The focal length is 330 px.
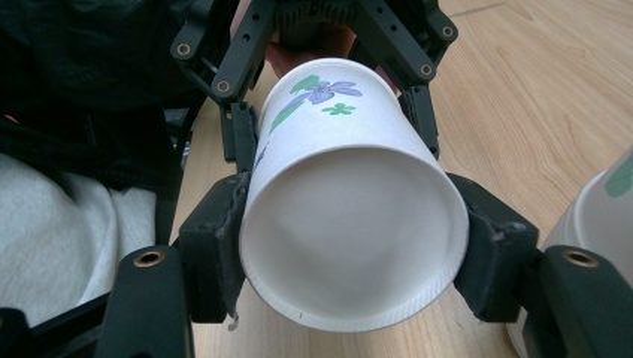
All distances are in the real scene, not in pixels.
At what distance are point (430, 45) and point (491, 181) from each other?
0.458ft

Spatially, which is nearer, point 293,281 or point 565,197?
point 293,281

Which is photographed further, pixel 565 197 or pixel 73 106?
pixel 73 106

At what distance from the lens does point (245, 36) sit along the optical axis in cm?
14.1

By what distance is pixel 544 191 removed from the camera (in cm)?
23.2

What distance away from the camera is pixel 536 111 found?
0.917ft

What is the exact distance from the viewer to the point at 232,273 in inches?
3.02

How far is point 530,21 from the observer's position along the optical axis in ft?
1.19

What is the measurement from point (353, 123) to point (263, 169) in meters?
0.02

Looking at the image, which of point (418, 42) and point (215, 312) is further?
point (418, 42)

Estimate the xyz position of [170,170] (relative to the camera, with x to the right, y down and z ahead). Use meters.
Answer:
(-0.175, -0.009, 0.391)

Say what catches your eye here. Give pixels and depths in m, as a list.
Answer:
- held cup (605, 217): 0.098 m

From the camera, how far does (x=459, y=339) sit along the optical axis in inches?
7.36

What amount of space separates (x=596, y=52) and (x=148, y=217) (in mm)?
465

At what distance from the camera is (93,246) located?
29.2 cm

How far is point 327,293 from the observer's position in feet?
0.30

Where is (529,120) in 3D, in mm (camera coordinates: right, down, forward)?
(182, -50, 275)

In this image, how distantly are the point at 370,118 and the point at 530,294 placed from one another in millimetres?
51
